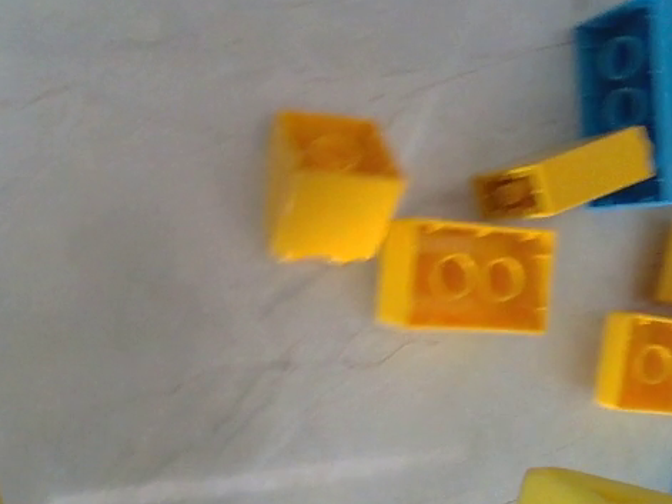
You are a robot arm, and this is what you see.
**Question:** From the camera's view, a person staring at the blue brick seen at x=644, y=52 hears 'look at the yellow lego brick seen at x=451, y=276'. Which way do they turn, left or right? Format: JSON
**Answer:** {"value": "left"}

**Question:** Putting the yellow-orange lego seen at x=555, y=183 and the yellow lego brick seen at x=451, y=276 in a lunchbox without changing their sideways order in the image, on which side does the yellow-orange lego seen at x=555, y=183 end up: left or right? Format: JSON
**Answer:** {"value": "right"}

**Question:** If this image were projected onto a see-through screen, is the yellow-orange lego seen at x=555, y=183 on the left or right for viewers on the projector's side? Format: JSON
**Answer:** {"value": "right"}

